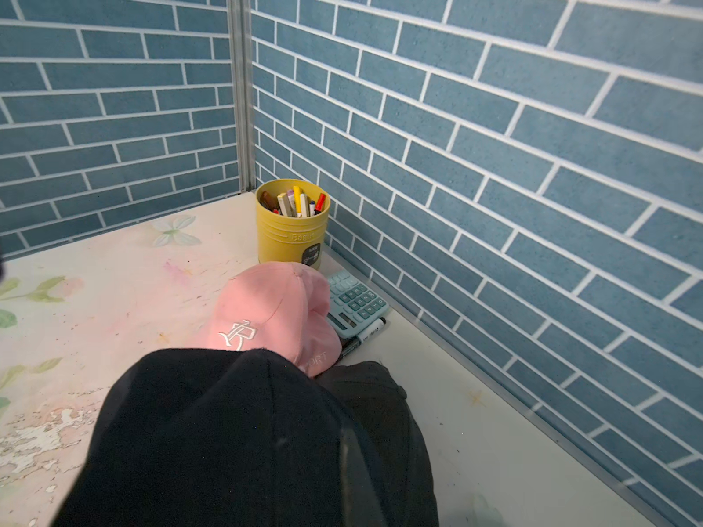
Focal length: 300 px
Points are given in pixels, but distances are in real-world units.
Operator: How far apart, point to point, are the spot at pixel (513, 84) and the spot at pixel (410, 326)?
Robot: 35.1 cm
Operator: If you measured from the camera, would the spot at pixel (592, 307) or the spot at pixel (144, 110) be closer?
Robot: the spot at pixel (592, 307)
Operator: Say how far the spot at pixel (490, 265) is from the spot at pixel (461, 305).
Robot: 8.5 cm
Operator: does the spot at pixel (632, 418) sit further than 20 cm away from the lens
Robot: yes
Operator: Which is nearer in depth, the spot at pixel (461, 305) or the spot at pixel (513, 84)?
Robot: the spot at pixel (513, 84)
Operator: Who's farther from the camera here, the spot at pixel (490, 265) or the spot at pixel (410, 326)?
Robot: the spot at pixel (410, 326)
